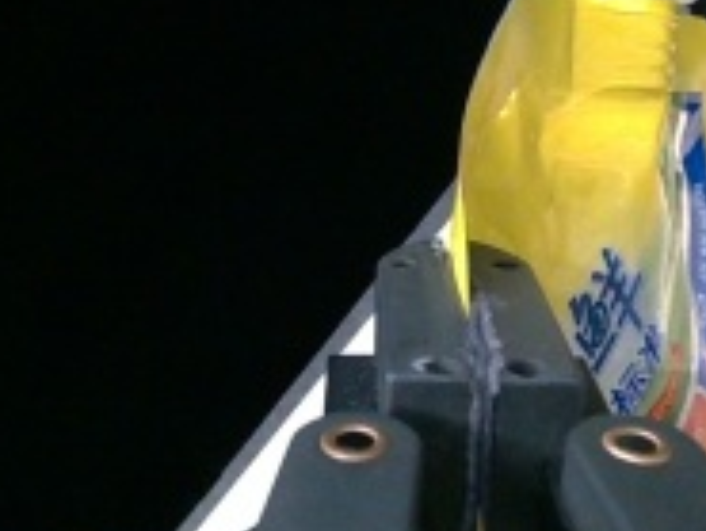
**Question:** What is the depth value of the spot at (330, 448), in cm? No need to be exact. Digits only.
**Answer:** 7

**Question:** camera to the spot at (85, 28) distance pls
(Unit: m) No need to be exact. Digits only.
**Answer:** 0.93

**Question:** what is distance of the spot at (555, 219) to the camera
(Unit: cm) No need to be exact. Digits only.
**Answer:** 15

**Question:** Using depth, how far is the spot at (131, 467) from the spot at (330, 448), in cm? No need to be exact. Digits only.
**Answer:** 111

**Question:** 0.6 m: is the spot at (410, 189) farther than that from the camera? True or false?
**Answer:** true

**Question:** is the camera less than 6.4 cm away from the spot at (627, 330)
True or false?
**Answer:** false

